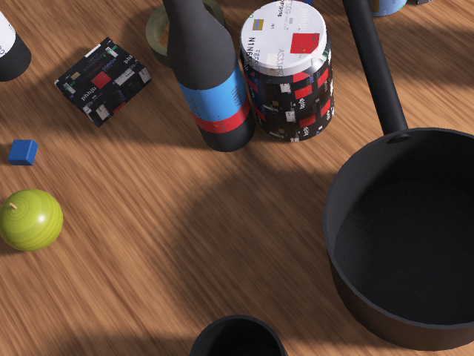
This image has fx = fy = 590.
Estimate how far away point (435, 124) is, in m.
0.609
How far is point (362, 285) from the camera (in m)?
0.544
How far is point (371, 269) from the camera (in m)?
0.549
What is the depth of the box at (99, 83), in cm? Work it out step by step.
Real size ≈ 8.6 cm
Endpoints: (75, 105), (131, 56)
Apparent size = √((131 − 75)² + (105 − 56)²) = 74 px
Distance from the camera = focal length × real size ÷ apparent size = 590 × 8.6 ÷ 74 = 68.6 cm
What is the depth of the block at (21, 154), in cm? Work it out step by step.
Real size ≈ 3.0 cm
Endpoints: (19, 165), (26, 139)
Apparent size = √((26 − 19)² + (165 − 139)²) = 27 px
Distance from the camera = focal length × real size ÷ apparent size = 590 × 3.0 ÷ 27 = 65.6 cm
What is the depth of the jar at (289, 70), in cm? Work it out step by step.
Real size ≈ 8.3 cm
Endpoints: (244, 73), (332, 68)
Apparent size = √((332 − 244)² + (73 − 68)²) = 88 px
Distance from the camera = focal length × real size ÷ apparent size = 590 × 8.3 ÷ 88 = 55.6 cm
